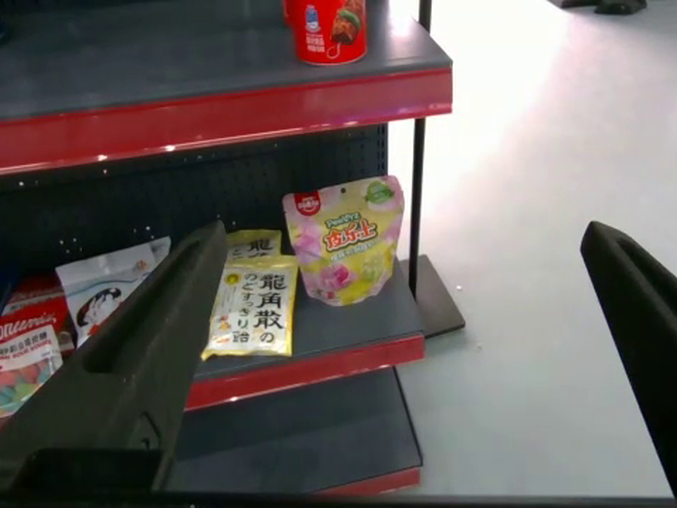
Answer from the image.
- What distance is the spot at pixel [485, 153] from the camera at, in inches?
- 79.1 in.
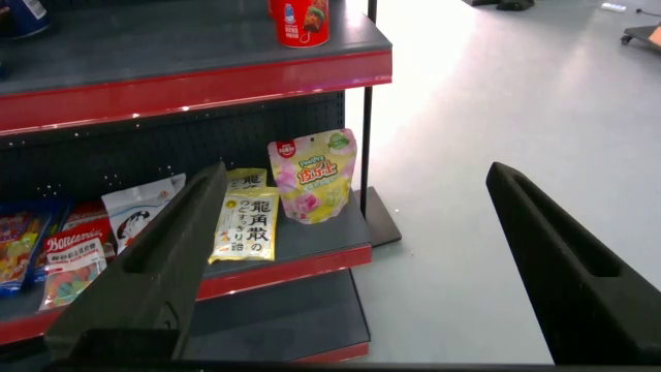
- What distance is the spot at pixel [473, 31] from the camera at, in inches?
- 111.2 in.
